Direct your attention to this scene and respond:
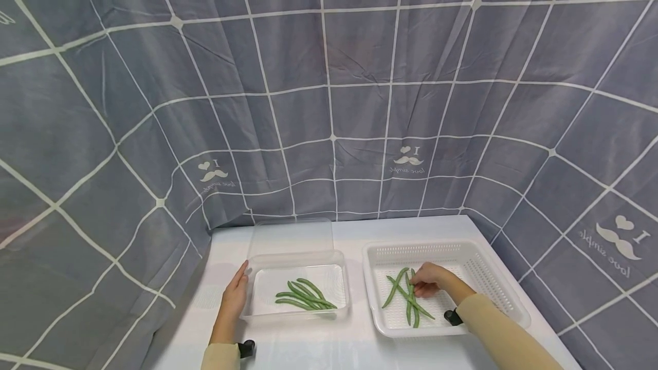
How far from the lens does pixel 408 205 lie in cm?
88.6

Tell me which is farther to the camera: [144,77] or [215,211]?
[215,211]

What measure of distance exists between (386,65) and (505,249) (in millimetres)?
738

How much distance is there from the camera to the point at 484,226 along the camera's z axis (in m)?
0.872

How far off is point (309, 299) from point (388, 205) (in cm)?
43.4

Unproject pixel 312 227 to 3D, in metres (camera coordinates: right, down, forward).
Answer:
(-0.072, 0.176, 0.901)

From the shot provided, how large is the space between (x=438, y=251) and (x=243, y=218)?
0.674m

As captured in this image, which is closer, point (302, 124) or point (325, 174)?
point (302, 124)

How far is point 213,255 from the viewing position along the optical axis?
81.7cm

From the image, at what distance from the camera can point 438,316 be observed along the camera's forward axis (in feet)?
2.033

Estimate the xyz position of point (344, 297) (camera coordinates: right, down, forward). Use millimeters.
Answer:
(35, 356, 684)

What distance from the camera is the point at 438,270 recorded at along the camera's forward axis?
583 mm

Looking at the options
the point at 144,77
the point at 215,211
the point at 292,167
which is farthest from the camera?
the point at 215,211

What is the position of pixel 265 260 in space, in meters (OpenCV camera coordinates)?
(-0.216, 0.275, 0.786)

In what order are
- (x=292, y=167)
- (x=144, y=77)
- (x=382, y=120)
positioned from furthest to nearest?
1. (x=292, y=167)
2. (x=382, y=120)
3. (x=144, y=77)

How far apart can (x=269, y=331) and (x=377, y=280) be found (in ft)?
1.067

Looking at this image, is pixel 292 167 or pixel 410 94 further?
pixel 292 167

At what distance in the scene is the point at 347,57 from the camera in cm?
56.8

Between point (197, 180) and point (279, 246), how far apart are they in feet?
1.146

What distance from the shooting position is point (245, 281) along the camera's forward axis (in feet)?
2.094

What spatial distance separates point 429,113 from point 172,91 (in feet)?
2.126

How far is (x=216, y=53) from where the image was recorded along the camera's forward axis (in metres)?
0.549

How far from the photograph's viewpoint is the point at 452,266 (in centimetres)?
74.9
